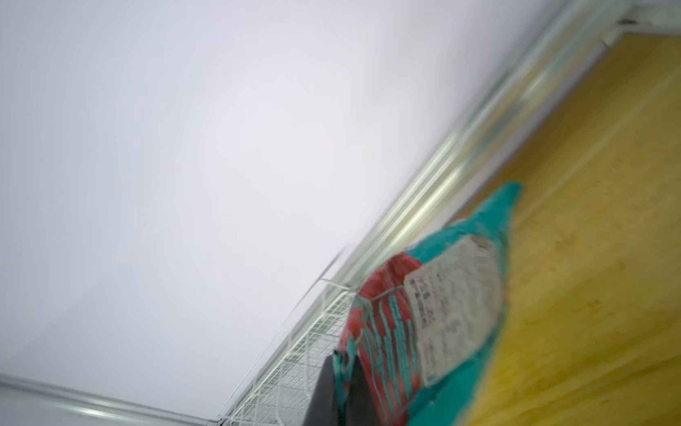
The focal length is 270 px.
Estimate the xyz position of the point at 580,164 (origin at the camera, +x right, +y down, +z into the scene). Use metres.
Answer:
(0.171, -0.032, 0.196)

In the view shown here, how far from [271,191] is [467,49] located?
0.22 meters

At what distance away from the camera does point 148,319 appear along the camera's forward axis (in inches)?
18.16

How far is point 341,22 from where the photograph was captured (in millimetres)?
206

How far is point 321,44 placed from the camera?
21.5cm

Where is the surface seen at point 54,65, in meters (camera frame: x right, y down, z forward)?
(-0.240, -0.116, 0.229)

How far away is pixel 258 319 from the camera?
45.2 cm

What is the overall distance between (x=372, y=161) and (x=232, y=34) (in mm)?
154

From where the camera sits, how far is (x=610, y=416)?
0.13m

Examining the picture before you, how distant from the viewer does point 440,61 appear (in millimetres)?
219

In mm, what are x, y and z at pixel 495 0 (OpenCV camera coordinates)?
(109, -141, 195)

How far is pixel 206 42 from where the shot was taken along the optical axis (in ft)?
0.71

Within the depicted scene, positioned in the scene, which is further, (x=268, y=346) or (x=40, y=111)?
(x=268, y=346)

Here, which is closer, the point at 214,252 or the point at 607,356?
the point at 607,356

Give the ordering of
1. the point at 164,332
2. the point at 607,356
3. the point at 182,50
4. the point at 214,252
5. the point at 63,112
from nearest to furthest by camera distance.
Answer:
the point at 607,356 → the point at 182,50 → the point at 63,112 → the point at 214,252 → the point at 164,332

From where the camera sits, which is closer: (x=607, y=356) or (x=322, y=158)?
(x=607, y=356)

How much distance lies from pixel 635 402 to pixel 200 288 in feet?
1.47

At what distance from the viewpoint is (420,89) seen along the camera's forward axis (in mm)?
232

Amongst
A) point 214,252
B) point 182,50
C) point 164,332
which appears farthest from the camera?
point 164,332

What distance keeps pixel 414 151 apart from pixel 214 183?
0.692 feet

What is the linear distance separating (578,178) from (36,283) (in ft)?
2.21

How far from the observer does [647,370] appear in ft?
0.42

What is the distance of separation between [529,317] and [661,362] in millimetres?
62
